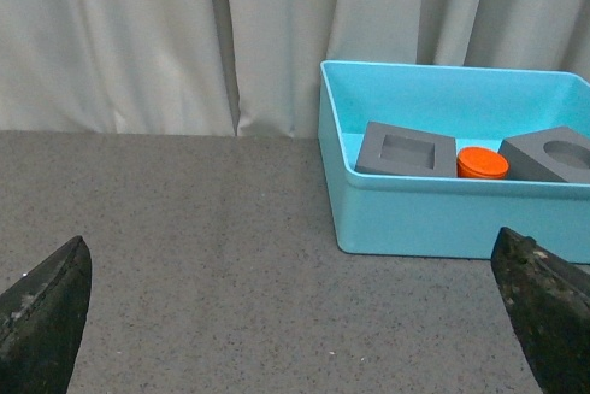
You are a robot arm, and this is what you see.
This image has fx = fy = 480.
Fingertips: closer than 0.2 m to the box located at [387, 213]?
no

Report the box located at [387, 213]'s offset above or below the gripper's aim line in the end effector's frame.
down 0.188 m

